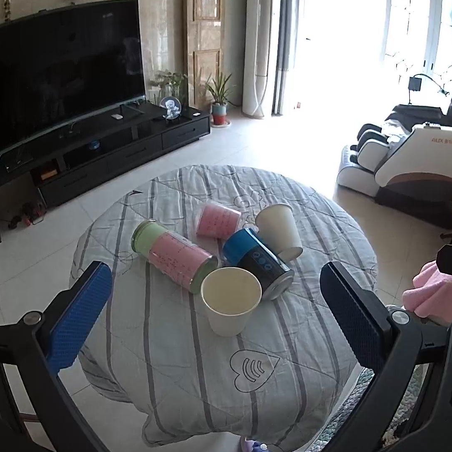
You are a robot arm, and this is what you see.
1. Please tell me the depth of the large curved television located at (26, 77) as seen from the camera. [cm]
118.7 cm.
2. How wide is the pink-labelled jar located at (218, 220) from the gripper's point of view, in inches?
2.9 in.
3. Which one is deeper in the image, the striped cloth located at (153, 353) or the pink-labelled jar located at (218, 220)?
The pink-labelled jar.
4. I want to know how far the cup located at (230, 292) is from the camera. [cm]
30.2 cm.
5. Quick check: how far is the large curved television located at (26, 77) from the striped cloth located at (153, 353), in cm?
169.4 cm.
